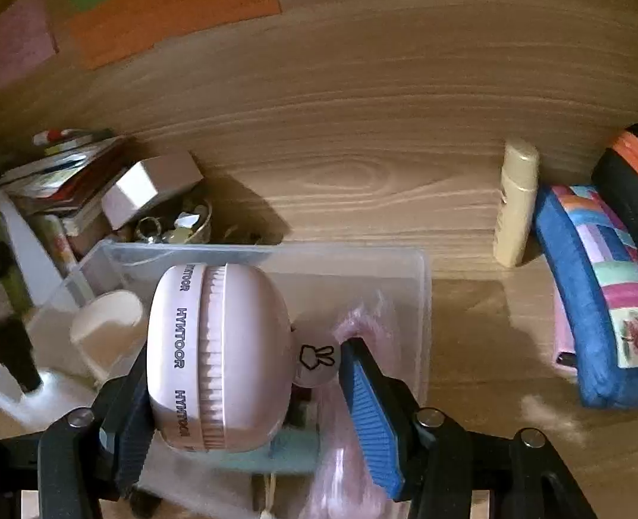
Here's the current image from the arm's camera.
(1) depth from camera for the cream tube at (517,206)
Answer in a sentence.
Solution: Its depth is about 247 millimeters.
(2) depth from camera for the cream cup at (110,331)
Answer in a sentence.
Solution: Its depth is about 198 millimeters.
(3) depth from camera for the spot at pixel (147,137)
Answer in a sentence.
Solution: Its depth is about 325 millimeters.
(4) depth from camera for the spot at pixel (142,22)
Answer in a sentence.
Solution: Its depth is about 246 millimeters.
(5) depth from camera for the spot at pixel (517,22)
Answer in a sentence.
Solution: Its depth is about 204 millimeters.
(6) depth from camera for the spot at pixel (499,358)
Answer in a sentence.
Solution: Its depth is about 227 millimeters.
